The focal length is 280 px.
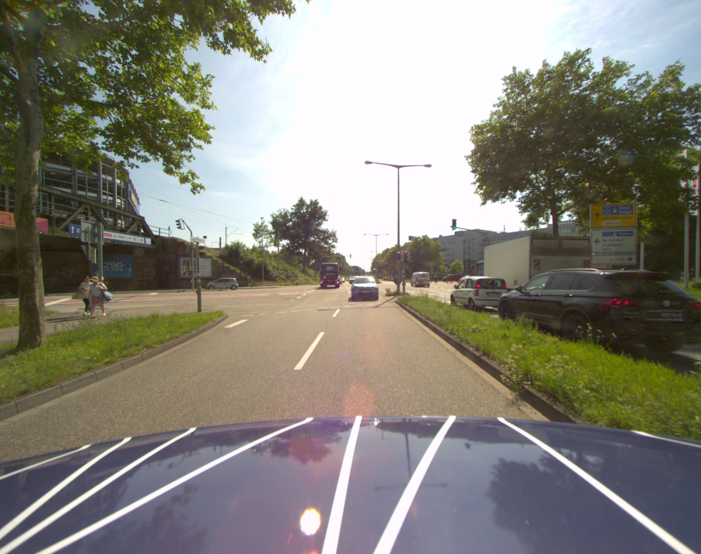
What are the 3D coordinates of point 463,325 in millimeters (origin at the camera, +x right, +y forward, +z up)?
(3003, 7316, -1307)

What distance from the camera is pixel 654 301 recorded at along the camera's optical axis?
4.62 metres

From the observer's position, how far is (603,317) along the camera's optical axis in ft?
15.7

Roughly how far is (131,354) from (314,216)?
64319 millimetres

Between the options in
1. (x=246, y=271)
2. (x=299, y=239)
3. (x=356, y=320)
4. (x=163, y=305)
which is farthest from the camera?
(x=299, y=239)

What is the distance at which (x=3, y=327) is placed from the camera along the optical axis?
8.94m

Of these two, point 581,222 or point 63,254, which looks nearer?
point 581,222

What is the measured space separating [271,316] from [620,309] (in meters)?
11.2

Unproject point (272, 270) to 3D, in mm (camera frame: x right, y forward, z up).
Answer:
(-12615, 45062, 1037)

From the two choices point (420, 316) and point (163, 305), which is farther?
point (163, 305)

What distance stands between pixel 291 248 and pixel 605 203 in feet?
207

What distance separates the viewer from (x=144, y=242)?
3212cm

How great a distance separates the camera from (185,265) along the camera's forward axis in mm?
35790

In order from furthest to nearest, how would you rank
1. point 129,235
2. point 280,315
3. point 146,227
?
point 146,227 → point 129,235 → point 280,315

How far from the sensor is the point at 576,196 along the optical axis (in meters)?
15.6

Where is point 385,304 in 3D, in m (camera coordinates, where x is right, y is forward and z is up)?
(1.99, 15.89, -1.62)

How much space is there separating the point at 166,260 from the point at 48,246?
10389 millimetres

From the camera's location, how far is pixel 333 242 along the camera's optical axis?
74606 mm

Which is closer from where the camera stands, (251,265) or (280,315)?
(280,315)

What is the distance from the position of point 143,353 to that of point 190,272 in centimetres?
3440

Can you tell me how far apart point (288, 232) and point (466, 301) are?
58869 millimetres

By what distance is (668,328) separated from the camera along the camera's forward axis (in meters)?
4.54

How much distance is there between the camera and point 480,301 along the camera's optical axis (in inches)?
438
